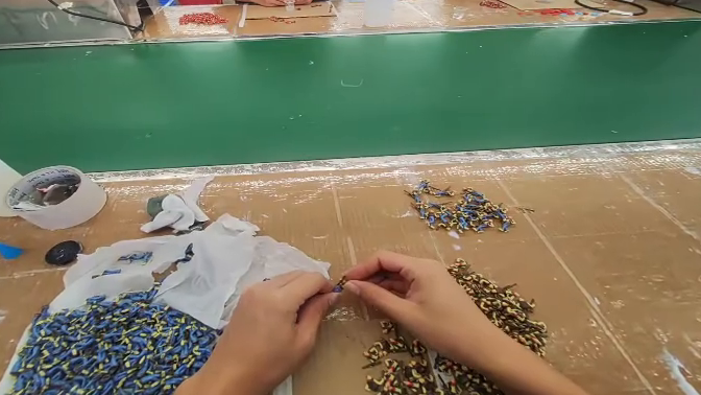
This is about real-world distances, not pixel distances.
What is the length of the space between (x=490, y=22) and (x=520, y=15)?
13.3cm

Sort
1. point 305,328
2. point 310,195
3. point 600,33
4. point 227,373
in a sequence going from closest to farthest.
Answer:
point 227,373 < point 305,328 < point 310,195 < point 600,33

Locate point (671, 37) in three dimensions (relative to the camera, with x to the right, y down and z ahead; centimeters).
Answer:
(93.1, -61.9, 98.1)

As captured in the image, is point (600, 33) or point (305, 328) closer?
point (305, 328)

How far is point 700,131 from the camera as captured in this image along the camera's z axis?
3.821ft

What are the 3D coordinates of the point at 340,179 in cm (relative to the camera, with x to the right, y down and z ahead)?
(-1.6, -3.4, 45.9)

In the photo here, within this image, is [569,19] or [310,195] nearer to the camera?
[310,195]

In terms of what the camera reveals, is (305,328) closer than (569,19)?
Yes

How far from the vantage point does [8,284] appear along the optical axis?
335mm

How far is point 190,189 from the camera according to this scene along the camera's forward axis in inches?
16.72

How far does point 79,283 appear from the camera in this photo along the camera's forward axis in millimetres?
327

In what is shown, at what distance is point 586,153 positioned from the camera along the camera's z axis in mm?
542

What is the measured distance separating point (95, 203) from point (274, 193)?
225 mm

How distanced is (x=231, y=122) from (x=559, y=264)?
1041 mm

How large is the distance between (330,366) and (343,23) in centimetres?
103.6

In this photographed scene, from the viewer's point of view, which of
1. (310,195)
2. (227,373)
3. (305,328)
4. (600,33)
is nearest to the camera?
(227,373)

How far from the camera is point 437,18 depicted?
0.936 meters

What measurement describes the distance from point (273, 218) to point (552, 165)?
0.408 meters

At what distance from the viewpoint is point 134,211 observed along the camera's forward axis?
0.404m

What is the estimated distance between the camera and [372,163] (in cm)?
48.9

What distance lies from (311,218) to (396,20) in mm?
888

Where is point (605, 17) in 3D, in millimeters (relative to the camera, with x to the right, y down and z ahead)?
(780, -730, 992)

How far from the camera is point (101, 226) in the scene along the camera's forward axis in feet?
1.266
